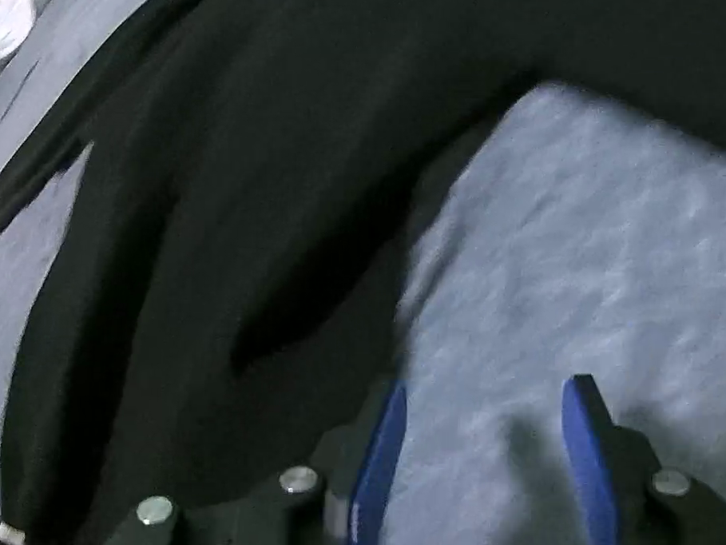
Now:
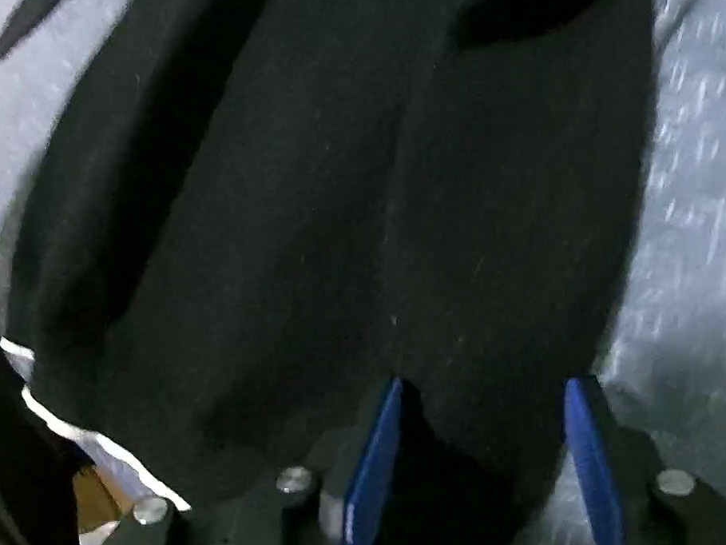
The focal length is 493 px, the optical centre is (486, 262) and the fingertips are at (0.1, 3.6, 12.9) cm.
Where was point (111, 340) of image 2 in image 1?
[82, 532]
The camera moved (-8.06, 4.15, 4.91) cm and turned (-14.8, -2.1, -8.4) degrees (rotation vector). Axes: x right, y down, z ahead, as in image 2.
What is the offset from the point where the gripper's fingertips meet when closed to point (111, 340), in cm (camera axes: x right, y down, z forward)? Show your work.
Match in image 1: (82, 532)
Lens distortion: too large to triangulate
Estimated depth ≈ 18.1 cm
Right of the camera ≈ -17.8 cm
Down from the camera ≈ 3.7 cm
Offset = (right, down, depth) − fingertips = (-17.8, 3.7, 18.1) − (0.1, 3.6, 12.9) = (-17.9, 0.1, 5.2) cm
Is that point where the fingertips would close? no
